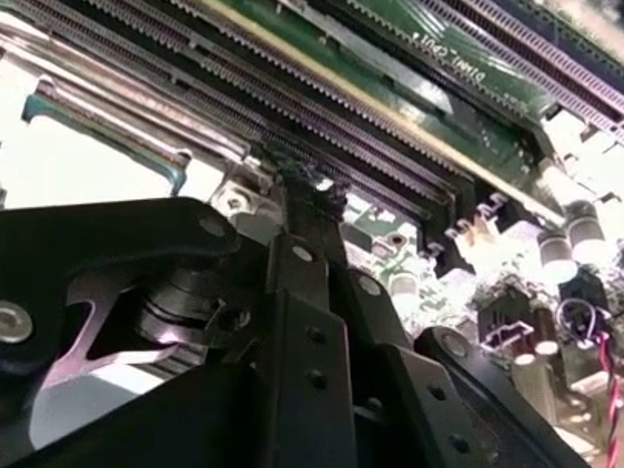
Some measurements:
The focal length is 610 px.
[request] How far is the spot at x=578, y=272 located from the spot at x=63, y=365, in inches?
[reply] 5.3 inches
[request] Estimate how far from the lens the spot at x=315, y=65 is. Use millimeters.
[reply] 96 millimeters
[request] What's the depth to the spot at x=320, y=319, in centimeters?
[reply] 9.6 centimeters
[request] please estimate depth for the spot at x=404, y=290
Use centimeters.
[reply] 17.6 centimeters
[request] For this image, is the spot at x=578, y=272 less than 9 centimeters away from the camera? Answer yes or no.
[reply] no
